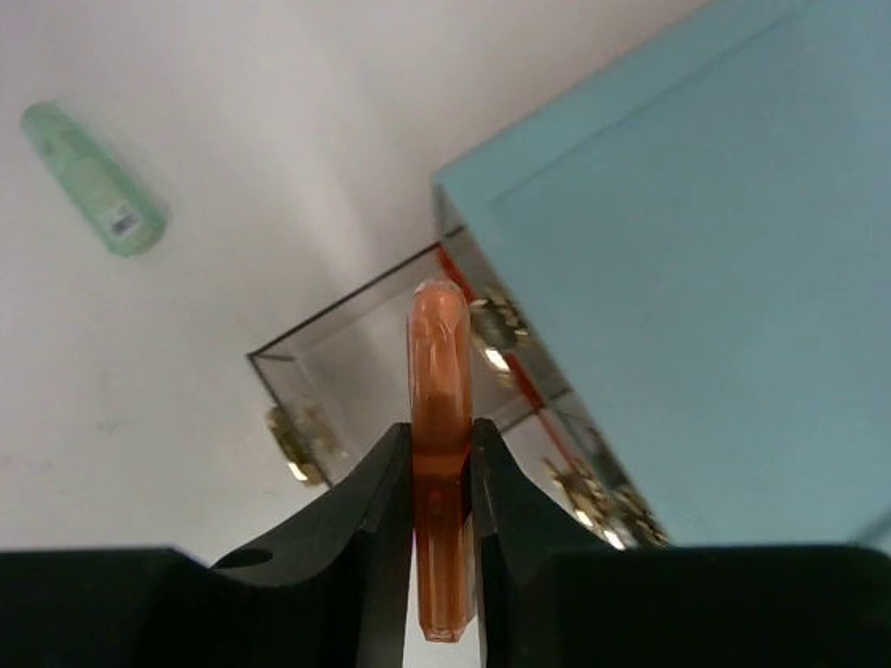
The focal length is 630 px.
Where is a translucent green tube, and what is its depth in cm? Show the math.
Pixel: (129, 225)
Edges: (38, 104), (147, 248)
Apparent size = sqrt((147 - 38)^2 + (248 - 104)^2) = 181 px
Real size ≈ 8.8 cm
Depth = focal length * real size / apparent size = 630 * 8.8 / 181 = 30.6 cm
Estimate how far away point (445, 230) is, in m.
0.203
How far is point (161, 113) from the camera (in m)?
0.309
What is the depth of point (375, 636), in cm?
7.8
